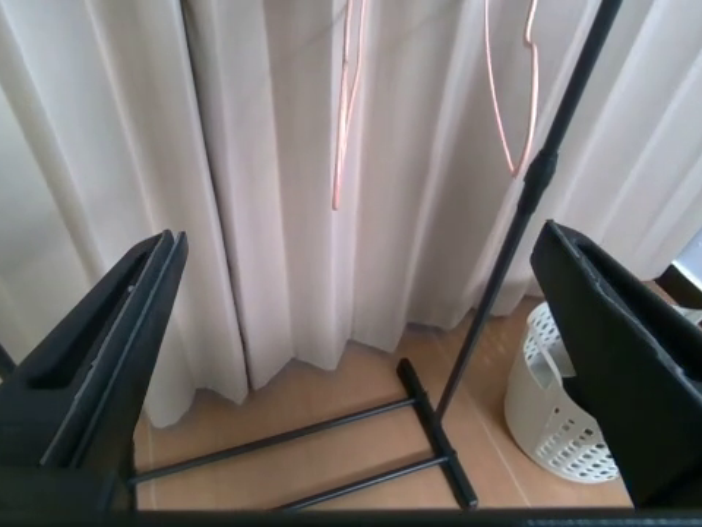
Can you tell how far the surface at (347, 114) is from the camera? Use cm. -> Roughly 77.6 cm.
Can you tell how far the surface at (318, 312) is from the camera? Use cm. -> Roughly 112.0 cm.
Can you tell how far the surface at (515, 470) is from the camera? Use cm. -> Roughly 118.5 cm.
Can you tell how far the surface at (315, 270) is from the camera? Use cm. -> Roughly 101.7 cm.
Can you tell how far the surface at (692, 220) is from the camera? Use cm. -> Roughly 145.5 cm.
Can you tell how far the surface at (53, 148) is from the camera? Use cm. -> Roughly 62.5 cm.
